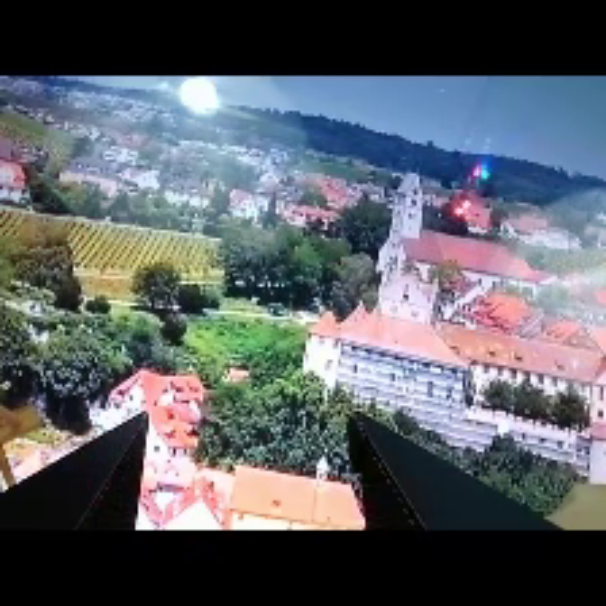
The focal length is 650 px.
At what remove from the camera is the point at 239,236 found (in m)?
0.570
